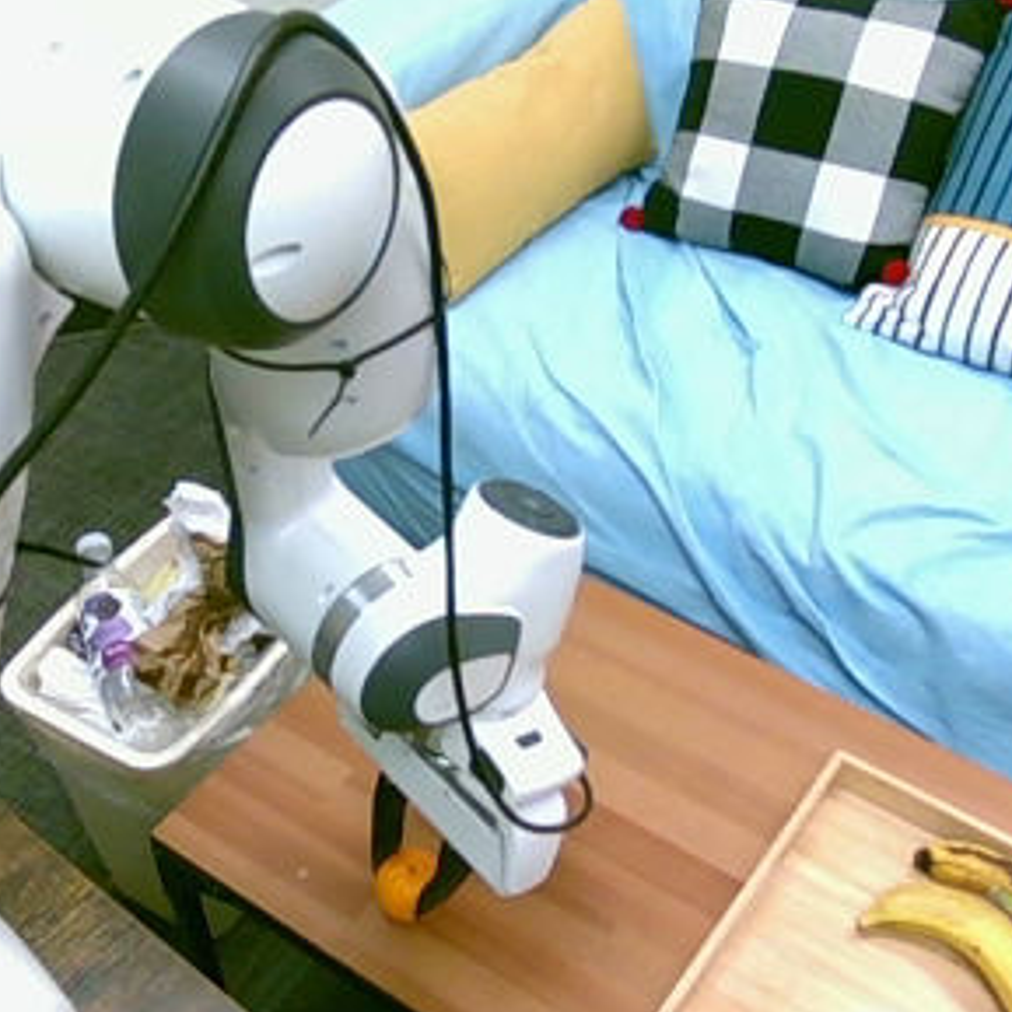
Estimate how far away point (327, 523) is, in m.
0.839
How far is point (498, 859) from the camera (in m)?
0.944
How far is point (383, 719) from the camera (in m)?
0.808
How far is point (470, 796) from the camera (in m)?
0.952
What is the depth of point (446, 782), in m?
0.966
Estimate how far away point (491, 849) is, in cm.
94.7
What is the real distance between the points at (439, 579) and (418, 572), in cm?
1.5
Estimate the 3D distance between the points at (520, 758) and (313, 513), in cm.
20.9
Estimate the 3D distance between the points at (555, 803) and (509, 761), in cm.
5.1
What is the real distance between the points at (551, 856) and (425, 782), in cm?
10.4
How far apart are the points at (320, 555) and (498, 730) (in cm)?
17.2
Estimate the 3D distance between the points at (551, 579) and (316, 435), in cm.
26.1
